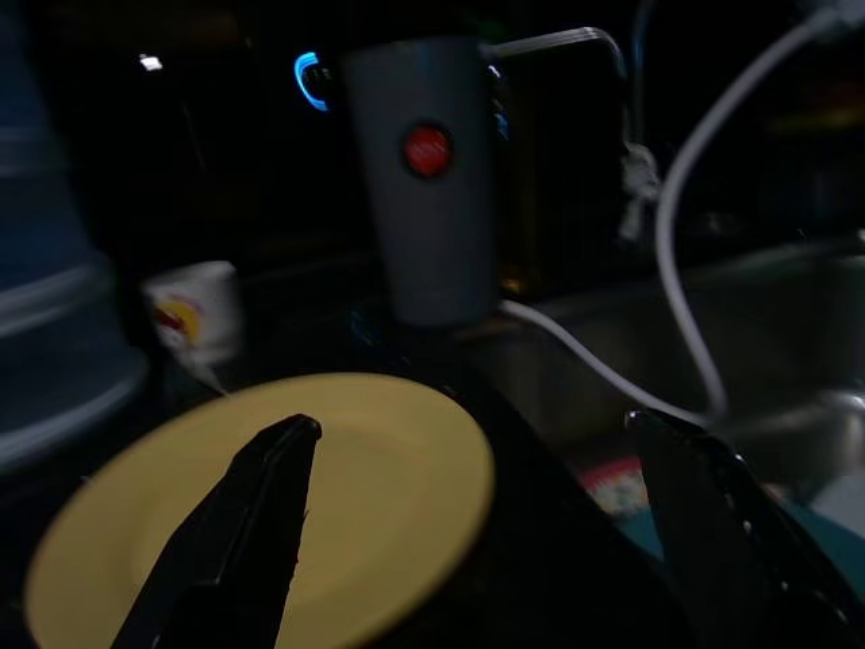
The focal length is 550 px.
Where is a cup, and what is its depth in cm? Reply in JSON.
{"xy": [193, 298], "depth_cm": 47.5}
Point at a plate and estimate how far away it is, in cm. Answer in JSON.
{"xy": [400, 487], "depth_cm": 27.9}
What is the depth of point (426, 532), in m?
0.24
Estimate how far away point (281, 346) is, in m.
0.51
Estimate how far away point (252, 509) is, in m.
0.08
